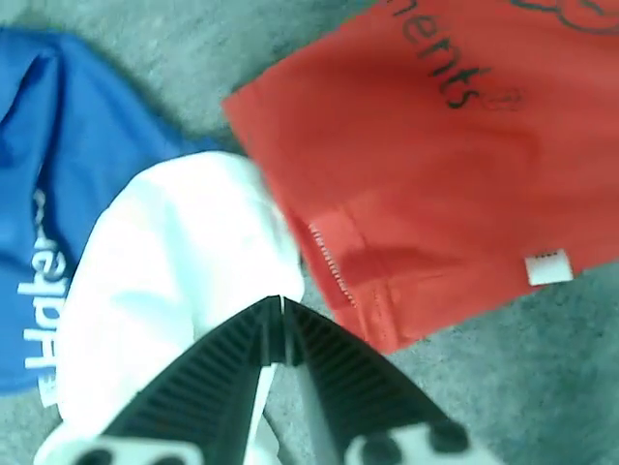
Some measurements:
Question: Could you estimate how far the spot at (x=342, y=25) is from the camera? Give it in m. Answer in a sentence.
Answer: From the lens, the spot at (x=342, y=25) is about 0.186 meters away.

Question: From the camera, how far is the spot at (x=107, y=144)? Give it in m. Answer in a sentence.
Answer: Relative to the camera, the spot at (x=107, y=144) sits at a depth of 0.195 meters.

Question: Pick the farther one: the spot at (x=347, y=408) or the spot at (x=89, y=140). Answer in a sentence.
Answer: Of the spot at (x=347, y=408) and the spot at (x=89, y=140), the one sitting further away is the spot at (x=89, y=140).

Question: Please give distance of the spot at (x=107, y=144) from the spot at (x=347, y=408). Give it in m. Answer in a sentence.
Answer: distance from the spot at (x=107, y=144) to the spot at (x=347, y=408) is roughly 0.163 meters

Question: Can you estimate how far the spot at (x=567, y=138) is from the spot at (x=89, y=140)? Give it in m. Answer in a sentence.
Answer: A string stretched from the spot at (x=89, y=140) to the spot at (x=567, y=138) would measure 0.205 meters.

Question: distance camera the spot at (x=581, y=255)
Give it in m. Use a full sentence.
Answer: The distance from the camera to the spot at (x=581, y=255) comes out to 0.186 meters.

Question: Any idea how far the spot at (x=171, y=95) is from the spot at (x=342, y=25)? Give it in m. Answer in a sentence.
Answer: Between the spot at (x=171, y=95) and the spot at (x=342, y=25), the distance is 0.083 meters.

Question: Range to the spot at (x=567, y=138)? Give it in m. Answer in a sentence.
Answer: The spot at (x=567, y=138) appears at a camera distance of 0.182 meters.

